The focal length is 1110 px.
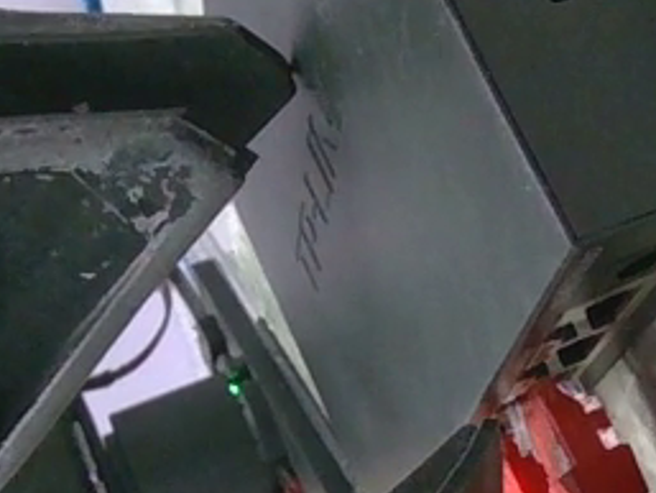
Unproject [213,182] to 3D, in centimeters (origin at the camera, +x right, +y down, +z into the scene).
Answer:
(-1.4, -0.8, 15.9)

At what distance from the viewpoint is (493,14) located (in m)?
0.106

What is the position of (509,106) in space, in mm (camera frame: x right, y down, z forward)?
(17, -13, 102)

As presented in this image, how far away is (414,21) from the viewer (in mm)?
116

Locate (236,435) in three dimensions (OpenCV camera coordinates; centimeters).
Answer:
(-3.5, 7.8, 47.6)

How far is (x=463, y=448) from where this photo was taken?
13.1 cm

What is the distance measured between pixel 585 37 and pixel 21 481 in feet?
1.248

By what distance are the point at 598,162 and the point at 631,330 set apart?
0.155 feet

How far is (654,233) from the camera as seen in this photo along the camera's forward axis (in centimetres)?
10.4

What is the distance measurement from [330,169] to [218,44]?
0.079 feet

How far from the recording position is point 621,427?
0.163 m

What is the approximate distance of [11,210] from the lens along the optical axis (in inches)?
6.68

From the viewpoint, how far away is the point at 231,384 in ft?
1.603

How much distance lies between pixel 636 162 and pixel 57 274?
9.9 cm

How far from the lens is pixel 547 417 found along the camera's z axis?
14.4cm

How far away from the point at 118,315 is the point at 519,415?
0.063m

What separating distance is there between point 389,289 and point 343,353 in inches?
1.92

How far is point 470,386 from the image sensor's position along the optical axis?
5.52 inches
